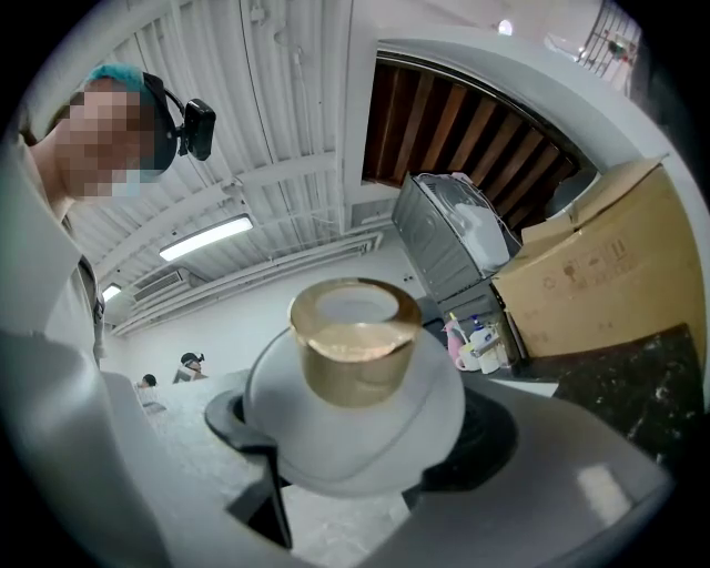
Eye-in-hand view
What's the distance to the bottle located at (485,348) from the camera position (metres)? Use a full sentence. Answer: The depth of the bottle located at (485,348) is 0.40 m.
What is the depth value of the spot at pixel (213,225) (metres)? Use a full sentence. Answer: The photo places the spot at pixel (213,225) at a depth of 1.37 m.
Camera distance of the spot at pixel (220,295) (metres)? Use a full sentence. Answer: The camera is separated from the spot at pixel (220,295) by 2.38 m.
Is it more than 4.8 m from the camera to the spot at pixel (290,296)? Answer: Nope
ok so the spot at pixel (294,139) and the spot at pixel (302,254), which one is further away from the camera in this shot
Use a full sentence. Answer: Comparing the spot at pixel (302,254) and the spot at pixel (294,139), the more distant object is the spot at pixel (302,254).
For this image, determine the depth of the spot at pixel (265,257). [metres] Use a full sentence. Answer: From where the picture was taken, the spot at pixel (265,257) is about 2.59 m away.
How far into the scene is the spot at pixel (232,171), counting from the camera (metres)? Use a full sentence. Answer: The spot at pixel (232,171) sits 1.24 m from the camera.
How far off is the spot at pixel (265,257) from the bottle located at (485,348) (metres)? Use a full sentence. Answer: Taking depth into account, the bottle located at (485,348) and the spot at pixel (265,257) are 2.96 m apart.
